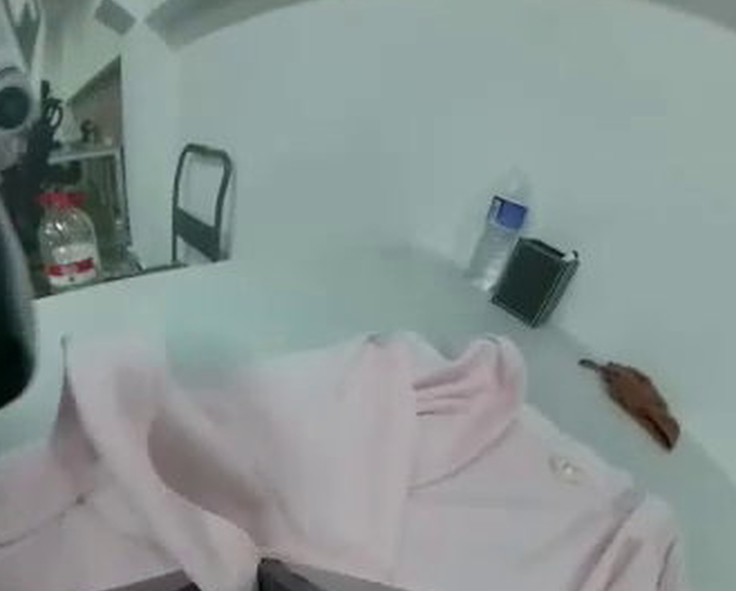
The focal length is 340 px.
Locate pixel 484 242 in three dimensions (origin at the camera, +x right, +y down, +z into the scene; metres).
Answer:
(0.209, -0.098, 0.653)

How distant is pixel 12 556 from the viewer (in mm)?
67

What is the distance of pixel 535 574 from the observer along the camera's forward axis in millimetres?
181

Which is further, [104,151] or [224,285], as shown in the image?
[104,151]

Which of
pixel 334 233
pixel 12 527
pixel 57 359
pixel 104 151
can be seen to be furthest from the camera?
pixel 104 151

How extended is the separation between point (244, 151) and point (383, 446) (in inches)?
48.22

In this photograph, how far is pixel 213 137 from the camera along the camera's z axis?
1.300 m

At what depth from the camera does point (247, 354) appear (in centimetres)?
30.0

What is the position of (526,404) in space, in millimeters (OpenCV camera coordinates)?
(178, 107, 364)

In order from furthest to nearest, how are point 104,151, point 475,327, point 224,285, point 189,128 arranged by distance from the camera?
point 104,151, point 189,128, point 475,327, point 224,285

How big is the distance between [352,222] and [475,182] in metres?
0.328

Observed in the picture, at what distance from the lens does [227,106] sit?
1.208 m

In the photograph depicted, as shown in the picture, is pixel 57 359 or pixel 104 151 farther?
pixel 104 151

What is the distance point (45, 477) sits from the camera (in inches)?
3.96

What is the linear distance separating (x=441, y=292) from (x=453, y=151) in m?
0.316

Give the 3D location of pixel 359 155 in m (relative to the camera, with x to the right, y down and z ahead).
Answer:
(-0.011, -0.343, 0.867)

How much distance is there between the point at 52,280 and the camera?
38.65 inches

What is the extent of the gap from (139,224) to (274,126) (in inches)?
48.99

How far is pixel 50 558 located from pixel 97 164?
139.72 inches

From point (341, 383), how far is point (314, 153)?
864mm

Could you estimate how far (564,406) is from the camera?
395 mm

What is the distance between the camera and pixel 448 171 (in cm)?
72.9

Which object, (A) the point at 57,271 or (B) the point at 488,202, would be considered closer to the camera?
(B) the point at 488,202
